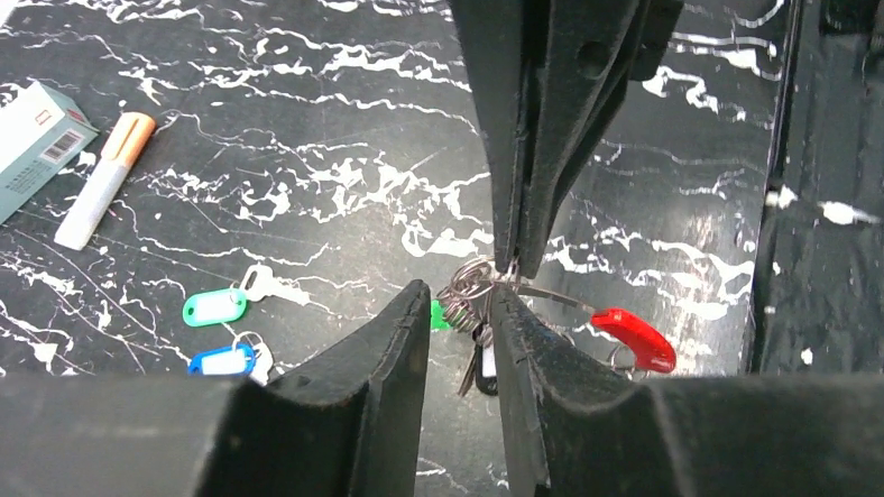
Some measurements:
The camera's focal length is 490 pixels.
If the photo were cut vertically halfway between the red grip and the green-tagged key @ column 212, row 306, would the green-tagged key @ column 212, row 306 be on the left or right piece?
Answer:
left
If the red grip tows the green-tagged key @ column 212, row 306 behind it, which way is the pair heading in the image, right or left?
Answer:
right
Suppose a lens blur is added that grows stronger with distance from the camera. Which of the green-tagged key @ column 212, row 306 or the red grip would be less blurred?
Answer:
the red grip
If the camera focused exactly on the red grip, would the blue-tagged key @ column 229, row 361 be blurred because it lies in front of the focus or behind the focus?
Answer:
behind the focus
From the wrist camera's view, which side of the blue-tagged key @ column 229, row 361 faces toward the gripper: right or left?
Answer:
right
